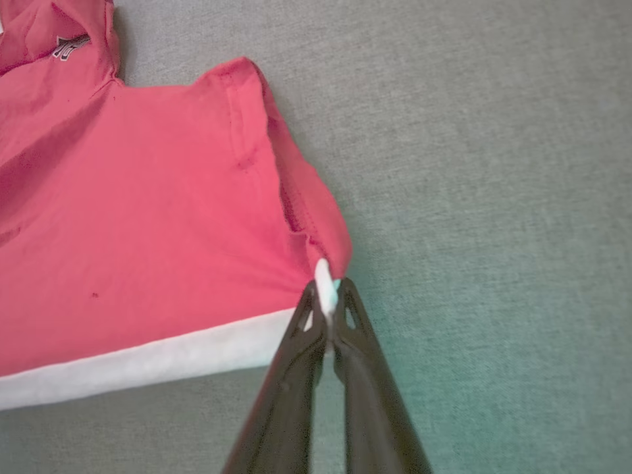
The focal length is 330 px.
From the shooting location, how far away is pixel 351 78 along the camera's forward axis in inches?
6.95

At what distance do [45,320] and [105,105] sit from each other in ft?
0.440

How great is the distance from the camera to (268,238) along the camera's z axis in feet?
0.522

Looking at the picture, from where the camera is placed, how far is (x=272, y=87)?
0.188 metres

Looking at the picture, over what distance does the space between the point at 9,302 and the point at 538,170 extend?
0.962ft

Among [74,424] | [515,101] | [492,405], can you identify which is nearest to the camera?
[492,405]

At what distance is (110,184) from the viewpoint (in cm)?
19.4

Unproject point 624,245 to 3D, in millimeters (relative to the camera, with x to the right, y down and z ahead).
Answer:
(127, 3, 127)

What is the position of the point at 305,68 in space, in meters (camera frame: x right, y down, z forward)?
(-0.005, -0.092, 0.185)

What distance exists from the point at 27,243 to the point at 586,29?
1.062 ft

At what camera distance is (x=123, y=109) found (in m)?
0.205

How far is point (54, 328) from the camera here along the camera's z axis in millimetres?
180

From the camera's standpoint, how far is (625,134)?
0.442 feet

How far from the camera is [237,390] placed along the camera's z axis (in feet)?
0.520

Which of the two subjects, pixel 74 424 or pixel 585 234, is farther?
pixel 74 424

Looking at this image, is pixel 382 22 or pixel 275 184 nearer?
pixel 275 184

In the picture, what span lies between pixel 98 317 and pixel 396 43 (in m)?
0.216

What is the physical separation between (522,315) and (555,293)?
1.6 cm

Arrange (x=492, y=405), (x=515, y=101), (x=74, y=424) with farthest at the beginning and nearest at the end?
(x=74, y=424) > (x=515, y=101) > (x=492, y=405)

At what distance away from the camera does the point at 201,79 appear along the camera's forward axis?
0.636 feet

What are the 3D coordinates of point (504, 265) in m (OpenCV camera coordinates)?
(0.080, 0.012, 0.134)

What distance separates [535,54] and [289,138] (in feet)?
0.406

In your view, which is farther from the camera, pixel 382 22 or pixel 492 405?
pixel 382 22
